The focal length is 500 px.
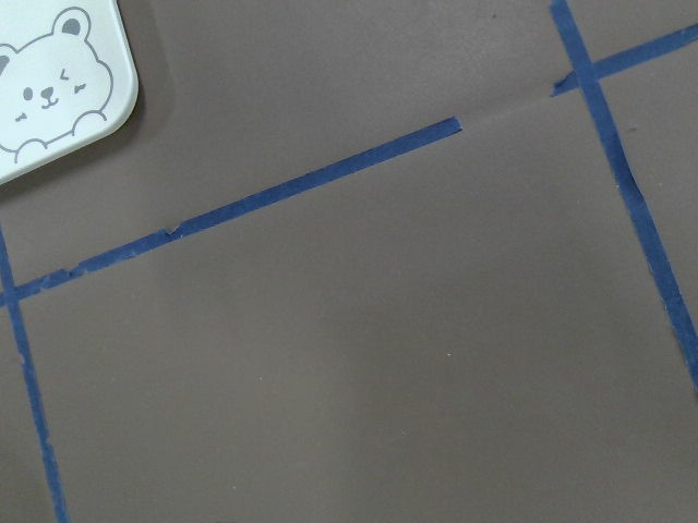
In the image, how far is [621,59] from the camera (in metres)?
0.275

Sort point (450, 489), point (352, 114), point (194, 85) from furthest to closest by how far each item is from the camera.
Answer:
point (194, 85), point (352, 114), point (450, 489)

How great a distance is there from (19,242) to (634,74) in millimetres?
406

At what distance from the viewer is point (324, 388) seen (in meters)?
0.302

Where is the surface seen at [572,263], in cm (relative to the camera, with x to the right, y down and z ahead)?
(12.1, 0.2, 27.5)

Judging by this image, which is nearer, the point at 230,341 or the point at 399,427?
the point at 399,427

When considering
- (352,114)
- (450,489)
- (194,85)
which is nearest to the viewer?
(450,489)

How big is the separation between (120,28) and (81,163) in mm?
96

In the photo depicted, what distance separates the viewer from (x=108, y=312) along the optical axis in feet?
1.105

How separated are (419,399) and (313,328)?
0.245 feet

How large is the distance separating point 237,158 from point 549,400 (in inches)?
9.22

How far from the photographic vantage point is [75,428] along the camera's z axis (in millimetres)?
338

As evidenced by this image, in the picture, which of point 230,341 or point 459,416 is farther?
point 230,341

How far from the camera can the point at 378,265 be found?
29.9 centimetres

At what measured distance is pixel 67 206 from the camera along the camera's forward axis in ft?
1.143

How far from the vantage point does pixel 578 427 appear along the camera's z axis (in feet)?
0.887

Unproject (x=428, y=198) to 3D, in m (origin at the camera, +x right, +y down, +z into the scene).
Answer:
(0.045, -0.036, 0.294)

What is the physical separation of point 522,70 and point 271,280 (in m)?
0.192

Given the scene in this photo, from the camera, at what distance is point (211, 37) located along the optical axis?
0.331 m

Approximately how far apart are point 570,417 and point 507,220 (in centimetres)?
11.2

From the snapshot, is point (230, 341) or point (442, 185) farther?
point (230, 341)

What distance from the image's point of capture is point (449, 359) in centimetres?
28.7

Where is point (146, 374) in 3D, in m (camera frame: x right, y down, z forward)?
(-0.133, 0.075, 0.328)
